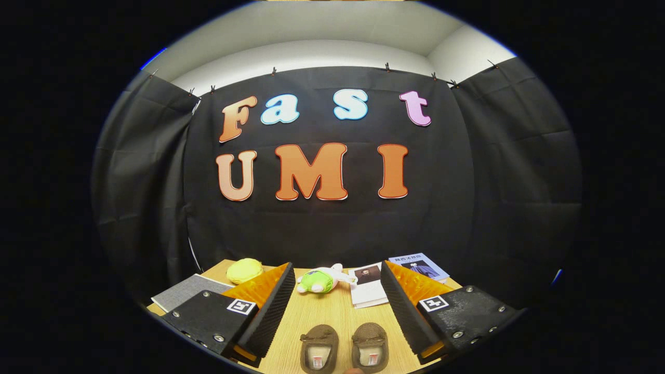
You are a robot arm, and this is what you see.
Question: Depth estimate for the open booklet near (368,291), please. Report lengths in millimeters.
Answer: 480

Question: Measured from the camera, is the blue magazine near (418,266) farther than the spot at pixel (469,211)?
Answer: Nope

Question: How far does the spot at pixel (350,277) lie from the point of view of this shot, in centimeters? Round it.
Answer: 50

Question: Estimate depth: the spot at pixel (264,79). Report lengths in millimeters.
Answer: 819

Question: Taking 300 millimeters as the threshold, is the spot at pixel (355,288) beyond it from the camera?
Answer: Yep

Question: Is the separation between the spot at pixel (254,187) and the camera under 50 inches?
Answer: Yep

